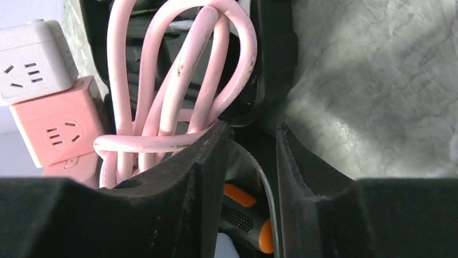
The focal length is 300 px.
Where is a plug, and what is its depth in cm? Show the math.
Location: (25, 69)
Edges: (12, 27), (31, 99)
Size in pixels = √((31 − 12)² + (99 − 27)²) = 74 px
Actual size ≈ 5.8 cm
Depth = focal length × actual size ÷ size in pixels = 300 × 5.8 ÷ 74 = 23.5 cm
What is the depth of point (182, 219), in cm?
6.4
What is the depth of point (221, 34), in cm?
13.8
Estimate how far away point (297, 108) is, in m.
0.171
